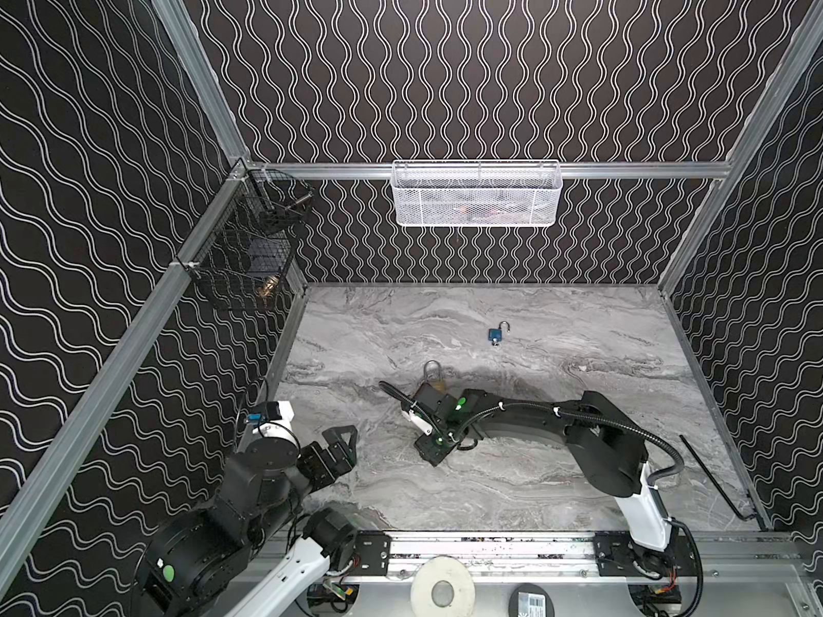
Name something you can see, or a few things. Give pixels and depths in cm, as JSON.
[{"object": "small blue padlock", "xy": [494, 334], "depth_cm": 109.0}, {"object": "black wire mesh basket", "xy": [243, 260], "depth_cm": 95.6}, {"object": "white wire mesh basket", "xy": [448, 196], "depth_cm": 61.6}]
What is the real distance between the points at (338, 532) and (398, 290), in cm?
72.6
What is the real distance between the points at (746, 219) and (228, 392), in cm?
129.1
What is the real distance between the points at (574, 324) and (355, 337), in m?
0.643
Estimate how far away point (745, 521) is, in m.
0.795
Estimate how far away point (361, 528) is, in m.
0.795
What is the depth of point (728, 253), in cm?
97.6
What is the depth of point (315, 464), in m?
0.537
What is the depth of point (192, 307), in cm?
78.1
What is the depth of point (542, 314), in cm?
116.1
